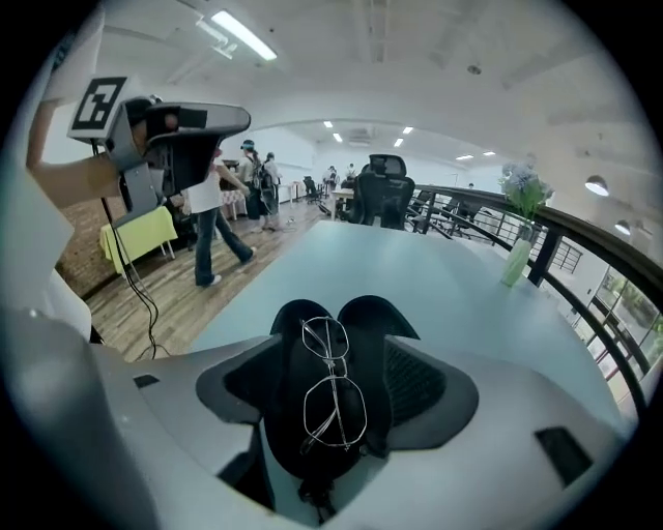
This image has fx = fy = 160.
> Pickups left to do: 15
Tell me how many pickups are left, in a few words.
15 pickups
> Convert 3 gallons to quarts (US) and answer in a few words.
12 quarts
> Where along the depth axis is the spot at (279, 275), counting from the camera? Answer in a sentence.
It's 28.8 centimeters away.
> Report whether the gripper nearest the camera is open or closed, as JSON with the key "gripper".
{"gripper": "open"}
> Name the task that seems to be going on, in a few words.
handling a pair of eyeglasses
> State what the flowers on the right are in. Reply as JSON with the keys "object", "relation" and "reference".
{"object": "flowers", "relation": "in", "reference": "vase"}
